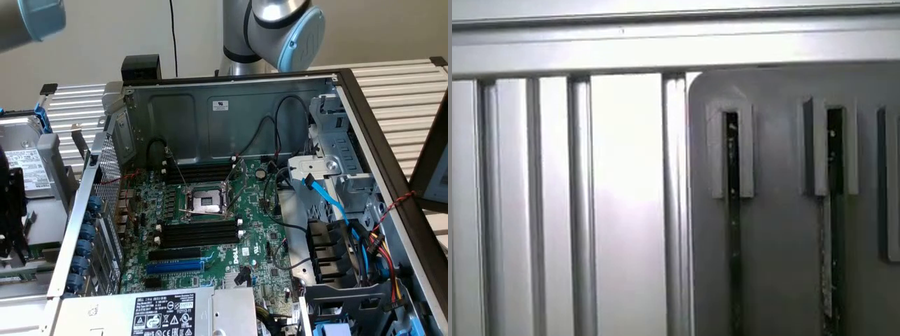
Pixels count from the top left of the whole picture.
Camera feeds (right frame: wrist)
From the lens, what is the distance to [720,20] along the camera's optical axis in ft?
0.706

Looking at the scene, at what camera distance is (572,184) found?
21.9 cm

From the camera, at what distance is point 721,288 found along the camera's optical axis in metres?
0.205

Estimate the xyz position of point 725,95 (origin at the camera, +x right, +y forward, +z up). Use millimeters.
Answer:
(20, 206, 29)

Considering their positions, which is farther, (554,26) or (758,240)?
(554,26)

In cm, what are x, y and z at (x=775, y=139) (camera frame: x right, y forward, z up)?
(3.9, 20.3, 1.1)

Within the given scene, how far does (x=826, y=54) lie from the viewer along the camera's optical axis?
8.17 inches

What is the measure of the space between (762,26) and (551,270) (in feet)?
0.439

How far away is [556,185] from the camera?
0.218 m

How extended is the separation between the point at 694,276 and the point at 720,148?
58mm

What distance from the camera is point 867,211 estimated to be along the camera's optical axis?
0.648 ft

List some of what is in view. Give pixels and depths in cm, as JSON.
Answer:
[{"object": "ram", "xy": [734, 252], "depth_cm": 19.5}]

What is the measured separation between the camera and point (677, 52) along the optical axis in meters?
0.214

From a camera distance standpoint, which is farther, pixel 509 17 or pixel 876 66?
pixel 509 17

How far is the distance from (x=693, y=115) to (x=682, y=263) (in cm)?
6.1

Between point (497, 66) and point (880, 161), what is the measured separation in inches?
6.29

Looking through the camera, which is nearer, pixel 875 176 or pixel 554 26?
pixel 875 176

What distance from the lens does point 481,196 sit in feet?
0.727
